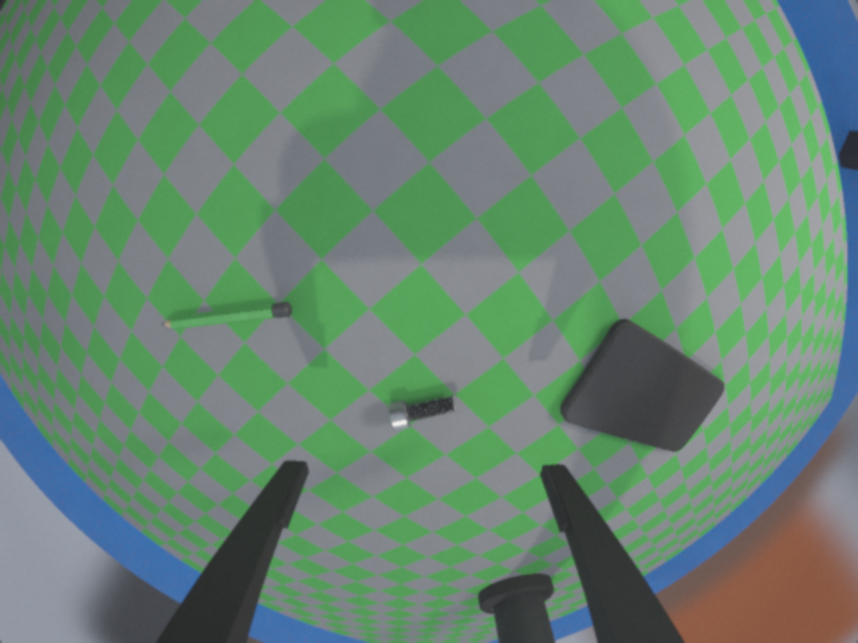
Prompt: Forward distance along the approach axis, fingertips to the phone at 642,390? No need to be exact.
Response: 50 millimetres.

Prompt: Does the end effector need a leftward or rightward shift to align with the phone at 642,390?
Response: Right.

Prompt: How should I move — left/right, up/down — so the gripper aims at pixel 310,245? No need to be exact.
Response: Left by 53 millimetres, up by 90 millimetres.

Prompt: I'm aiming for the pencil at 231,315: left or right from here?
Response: Left.

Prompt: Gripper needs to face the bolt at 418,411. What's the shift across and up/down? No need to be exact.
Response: Left by 3 millimetres, up by 4 millimetres.

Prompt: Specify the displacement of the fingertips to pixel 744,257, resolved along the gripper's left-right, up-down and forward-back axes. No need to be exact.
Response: Right by 223 millimetres, up by 95 millimetres, forward by 59 millimetres.

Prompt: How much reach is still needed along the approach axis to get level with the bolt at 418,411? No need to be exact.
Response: 41 millimetres.

